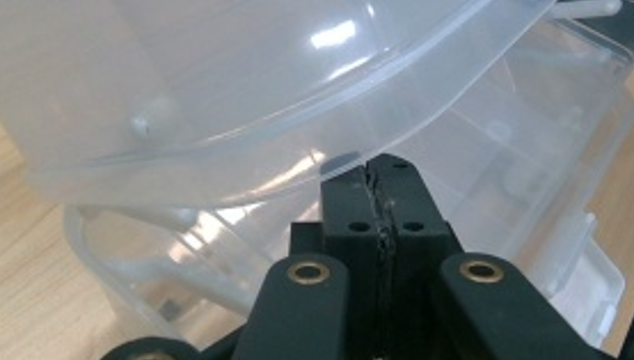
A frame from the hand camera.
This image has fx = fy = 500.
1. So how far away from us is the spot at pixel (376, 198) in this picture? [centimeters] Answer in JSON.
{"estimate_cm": 10.1}
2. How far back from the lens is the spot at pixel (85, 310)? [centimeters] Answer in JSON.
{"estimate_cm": 28.8}
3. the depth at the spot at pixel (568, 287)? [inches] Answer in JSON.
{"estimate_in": 10.2}
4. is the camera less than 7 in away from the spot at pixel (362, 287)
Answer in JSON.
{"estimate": true}
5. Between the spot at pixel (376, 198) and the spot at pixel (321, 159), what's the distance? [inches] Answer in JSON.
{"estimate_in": 0.9}
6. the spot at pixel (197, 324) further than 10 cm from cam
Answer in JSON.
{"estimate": true}
